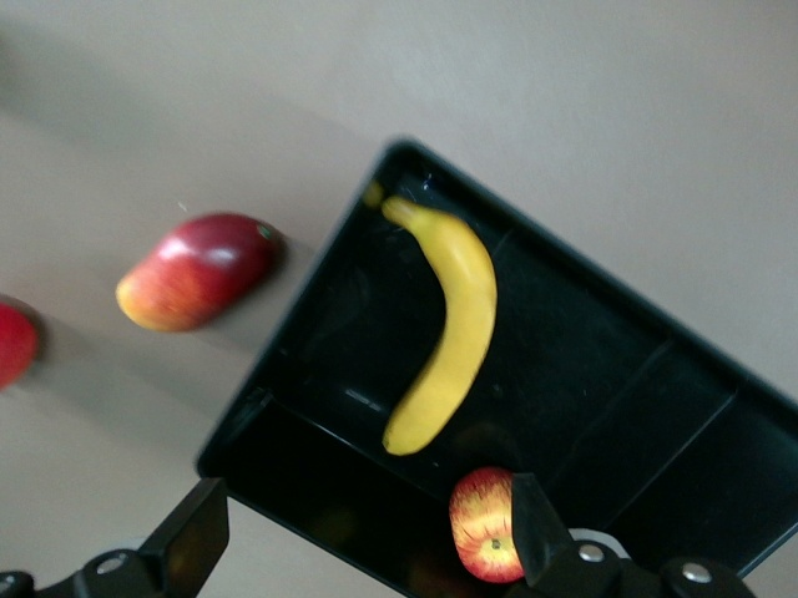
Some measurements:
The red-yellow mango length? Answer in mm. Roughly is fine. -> 115
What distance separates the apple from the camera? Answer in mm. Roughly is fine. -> 343
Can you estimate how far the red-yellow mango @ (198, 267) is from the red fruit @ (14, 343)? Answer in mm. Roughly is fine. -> 172
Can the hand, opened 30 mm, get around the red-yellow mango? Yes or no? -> No.
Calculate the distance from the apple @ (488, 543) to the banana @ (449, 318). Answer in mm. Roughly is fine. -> 165
